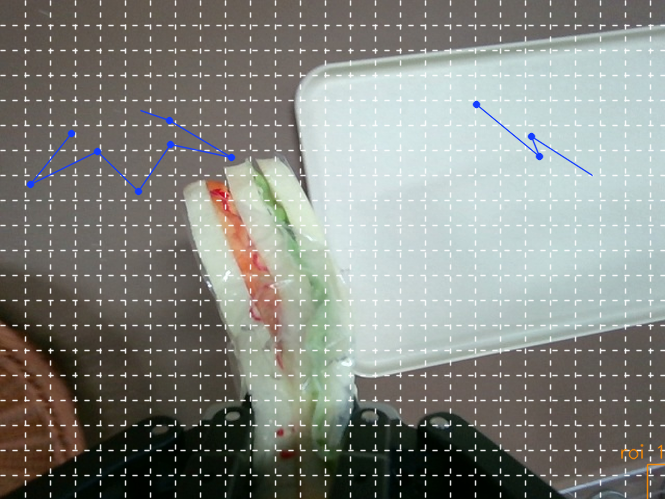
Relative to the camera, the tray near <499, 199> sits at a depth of 0.36 m.
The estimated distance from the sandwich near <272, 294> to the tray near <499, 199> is 0.28 m.
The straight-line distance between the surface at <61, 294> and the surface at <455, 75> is 0.38 m.
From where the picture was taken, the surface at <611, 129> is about 0.37 m away.
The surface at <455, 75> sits 0.35 m from the camera.
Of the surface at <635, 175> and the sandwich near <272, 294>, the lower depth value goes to the sandwich near <272, 294>.
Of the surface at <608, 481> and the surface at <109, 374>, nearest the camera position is the surface at <109, 374>.
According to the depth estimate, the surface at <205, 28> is 0.33 m from the camera.
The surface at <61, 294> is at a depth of 0.33 m.
